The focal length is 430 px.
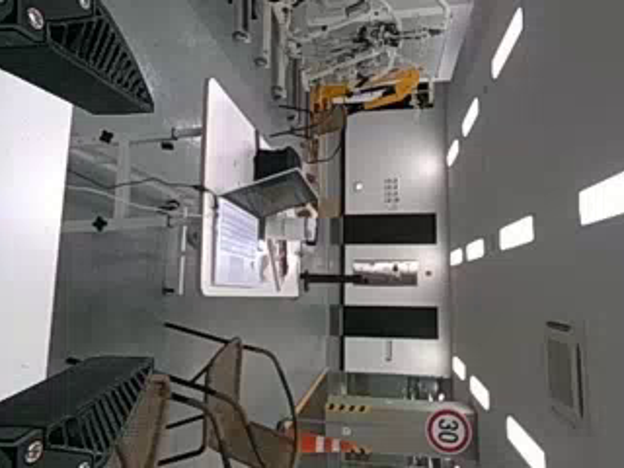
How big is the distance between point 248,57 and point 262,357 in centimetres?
287.0

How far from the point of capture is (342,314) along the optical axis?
1041.0cm

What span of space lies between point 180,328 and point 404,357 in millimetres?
8676

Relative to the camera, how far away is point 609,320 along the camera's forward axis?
299.1 centimetres

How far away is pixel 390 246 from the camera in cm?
1040.5

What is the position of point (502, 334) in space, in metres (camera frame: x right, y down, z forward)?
(2.580, 1.365, 5.750)

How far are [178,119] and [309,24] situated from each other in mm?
3092

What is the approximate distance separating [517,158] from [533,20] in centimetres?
149.1

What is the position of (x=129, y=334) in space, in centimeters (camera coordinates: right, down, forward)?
(-82.8, 45.7, 191.3)

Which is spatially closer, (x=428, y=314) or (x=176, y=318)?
(x=176, y=318)

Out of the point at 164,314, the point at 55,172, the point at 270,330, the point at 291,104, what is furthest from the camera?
the point at 291,104

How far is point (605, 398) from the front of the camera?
3069 mm

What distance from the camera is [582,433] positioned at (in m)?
3.413

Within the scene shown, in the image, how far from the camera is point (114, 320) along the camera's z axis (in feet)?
5.912

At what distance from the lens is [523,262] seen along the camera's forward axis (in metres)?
4.845

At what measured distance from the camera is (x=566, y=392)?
3.673 metres

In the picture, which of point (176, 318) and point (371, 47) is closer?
point (176, 318)

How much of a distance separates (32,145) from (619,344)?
137.44 inches

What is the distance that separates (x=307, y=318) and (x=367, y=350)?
4.396 meters

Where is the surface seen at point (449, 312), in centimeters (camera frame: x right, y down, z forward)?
(322.1, 185.4, 994.5)

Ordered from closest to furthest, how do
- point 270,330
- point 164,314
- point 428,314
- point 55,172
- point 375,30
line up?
point 55,172
point 164,314
point 375,30
point 270,330
point 428,314

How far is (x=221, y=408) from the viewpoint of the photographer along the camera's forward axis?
184.6 centimetres

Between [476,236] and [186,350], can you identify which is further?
[476,236]
